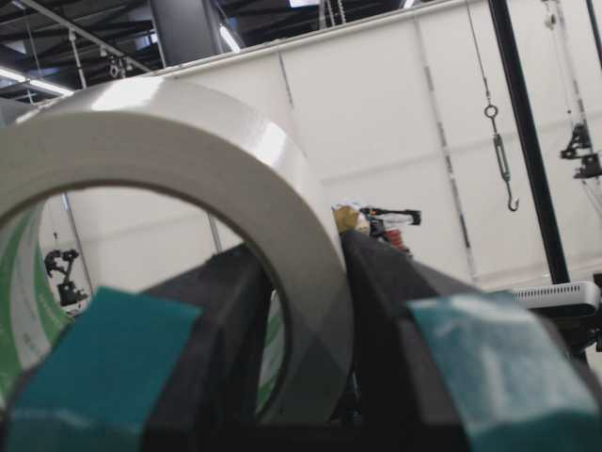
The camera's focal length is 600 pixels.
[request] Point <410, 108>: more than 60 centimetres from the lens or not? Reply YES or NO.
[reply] YES
